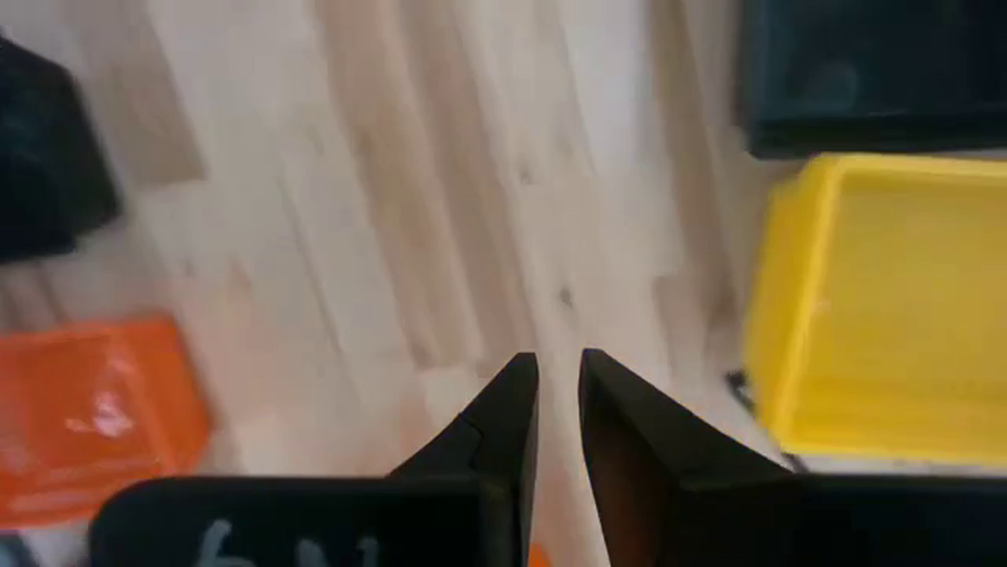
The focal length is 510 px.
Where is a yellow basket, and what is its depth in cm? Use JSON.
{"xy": [875, 337], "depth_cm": 24.7}
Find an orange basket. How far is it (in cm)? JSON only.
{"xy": [103, 411], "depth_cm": 33.1}
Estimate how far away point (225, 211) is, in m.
0.304
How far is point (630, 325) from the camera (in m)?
0.312
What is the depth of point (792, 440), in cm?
19.9
